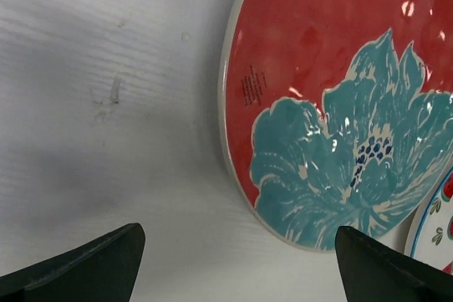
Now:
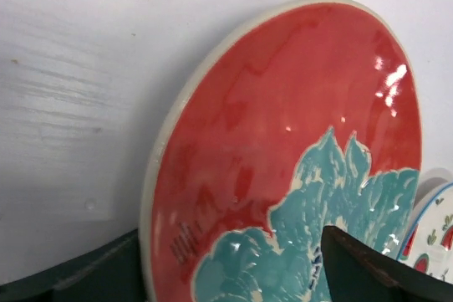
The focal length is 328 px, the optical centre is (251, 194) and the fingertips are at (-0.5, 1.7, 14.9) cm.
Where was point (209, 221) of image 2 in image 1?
[273, 78]
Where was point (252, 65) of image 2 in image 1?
out of view
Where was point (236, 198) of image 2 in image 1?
[297, 67]
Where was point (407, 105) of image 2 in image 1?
out of view
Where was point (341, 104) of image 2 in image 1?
[403, 7]
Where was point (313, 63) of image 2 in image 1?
out of view
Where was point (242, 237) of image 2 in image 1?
[298, 107]
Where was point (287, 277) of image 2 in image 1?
[332, 165]
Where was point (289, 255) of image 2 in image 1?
[336, 144]
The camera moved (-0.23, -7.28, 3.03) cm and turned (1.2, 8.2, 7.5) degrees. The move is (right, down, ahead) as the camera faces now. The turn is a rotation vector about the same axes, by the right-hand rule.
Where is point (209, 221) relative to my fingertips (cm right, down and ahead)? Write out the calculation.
In image 1: (273, 78)
Lens distortion: small
Without the rotation = (273, 78) rotated by (-1.2, -8.2, -7.5) degrees = (211, 86)
Parallax in y = 86 − 221 = -135 px
Pixels from centre = 86 − 194 = -108 px
Depth = (focal length × move down − pixels from centre × move ahead) ÷ parallax = (328 × (-7.28) − (-108) × 3.03) ÷ (-135) = (-2387.84 − (-327.24)) ÷ (-135) = -2060.6 ÷ (-135) = 15.3 cm
Right of the camera = (x − centre x) × depth ÷ focal length = (209 − 251) × 15.3 ÷ 328 = -2.0 cm
Down from the camera = (y − centre y) × depth ÷ focal length = (221 − 194) × 15.3 ÷ 328 = 1.3 cm
From the fingertips = (right, down, depth) − fingertips = (-2.0, 1.3, 15.3) − (-0.5, 1.7, 14.9) = (-1.5, -0.4, 0.4) cm
Would closing now pinch that exact spot? maybe
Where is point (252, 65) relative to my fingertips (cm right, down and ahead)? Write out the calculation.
In image 1: out of view, so can't triangulate
Depth by eye ≈ 13.7 cm
Right of the camera = (x − centre x) × depth ÷ focal length = (252 − 251) × 13.7 ÷ 328 = 0.0 cm
Down from the camera = (y − centre y) × depth ÷ focal length = (65 − 194) × 13.7 ÷ 328 = -5.4 cm
From the fingertips = (right, down, depth) − fingertips = (0.0, -5.4, 13.7) − (-0.5, 1.7, 14.9) = (0.5, -7.1, -1.2) cm
Would closing now pinch that exact spot? no
